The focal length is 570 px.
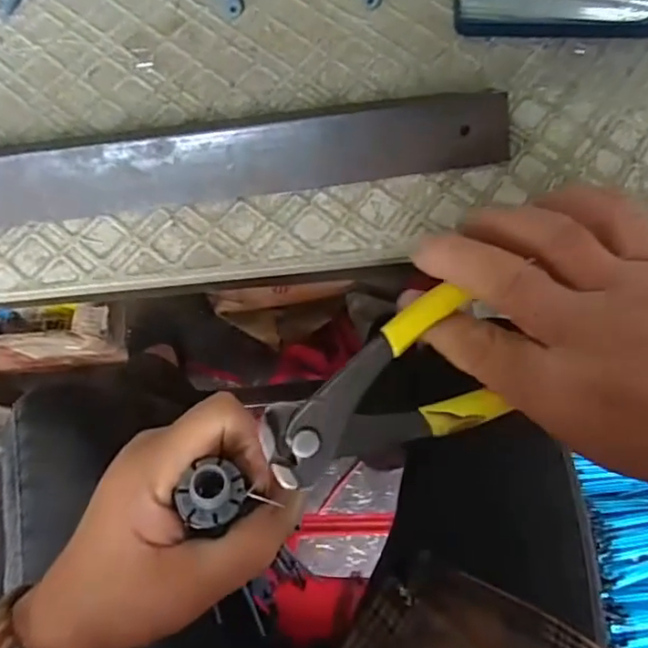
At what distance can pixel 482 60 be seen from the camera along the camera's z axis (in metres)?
0.319

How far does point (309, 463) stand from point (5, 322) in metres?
0.859

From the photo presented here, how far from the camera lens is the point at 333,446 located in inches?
8.32

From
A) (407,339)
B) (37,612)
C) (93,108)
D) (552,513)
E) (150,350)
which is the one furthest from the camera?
(150,350)

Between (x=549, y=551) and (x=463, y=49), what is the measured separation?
38.5 centimetres

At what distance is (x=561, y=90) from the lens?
312mm

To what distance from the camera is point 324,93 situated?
1.043 ft

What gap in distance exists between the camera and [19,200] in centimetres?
29.7

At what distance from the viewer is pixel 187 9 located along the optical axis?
0.334 m

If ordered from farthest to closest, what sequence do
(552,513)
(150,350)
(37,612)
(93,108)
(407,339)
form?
(150,350) → (552,513) → (93,108) → (37,612) → (407,339)

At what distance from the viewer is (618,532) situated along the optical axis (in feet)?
2.745

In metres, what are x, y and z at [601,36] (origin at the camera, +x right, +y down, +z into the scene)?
(0.163, -0.168, 0.319)

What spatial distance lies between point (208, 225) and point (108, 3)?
159 millimetres

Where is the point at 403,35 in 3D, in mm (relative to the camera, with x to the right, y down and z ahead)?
(46, -169, 325)

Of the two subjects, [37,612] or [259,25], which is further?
[259,25]

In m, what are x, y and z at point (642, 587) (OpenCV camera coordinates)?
(0.468, 0.387, 0.842)

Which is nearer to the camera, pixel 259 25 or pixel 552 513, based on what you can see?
pixel 259 25

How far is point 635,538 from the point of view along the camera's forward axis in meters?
0.832

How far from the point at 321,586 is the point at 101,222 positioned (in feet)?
1.401

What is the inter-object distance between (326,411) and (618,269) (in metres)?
0.116

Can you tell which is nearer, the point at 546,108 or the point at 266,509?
the point at 266,509

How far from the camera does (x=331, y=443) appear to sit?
0.693 feet

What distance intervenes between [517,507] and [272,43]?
0.396m
